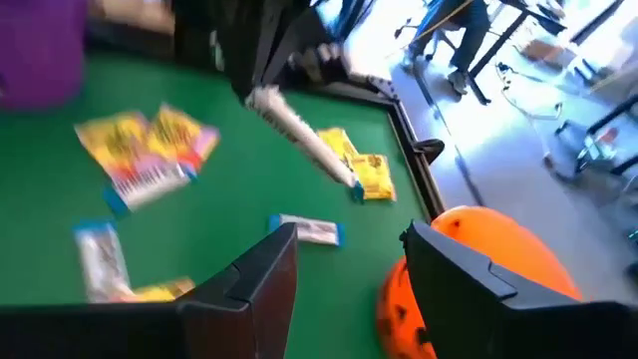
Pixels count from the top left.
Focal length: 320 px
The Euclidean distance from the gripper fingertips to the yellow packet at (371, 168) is 398 millimetres.
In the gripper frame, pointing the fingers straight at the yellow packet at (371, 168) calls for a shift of 61 millimetres right and 104 millimetres down.
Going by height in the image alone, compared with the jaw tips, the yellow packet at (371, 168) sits higher.
